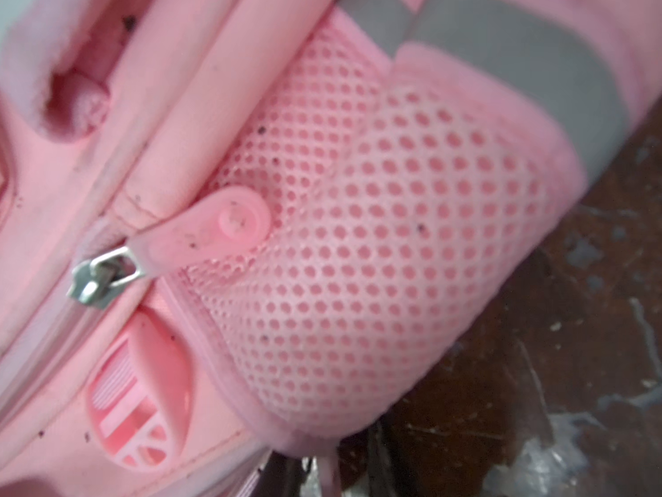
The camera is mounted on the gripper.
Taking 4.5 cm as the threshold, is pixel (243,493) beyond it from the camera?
yes

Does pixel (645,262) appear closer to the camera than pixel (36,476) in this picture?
yes

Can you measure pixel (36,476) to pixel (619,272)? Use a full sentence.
Taking depth into account, pixel (36,476) and pixel (619,272) are 19.5 cm apart.

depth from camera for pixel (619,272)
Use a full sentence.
The depth of pixel (619,272) is 7.7 cm.

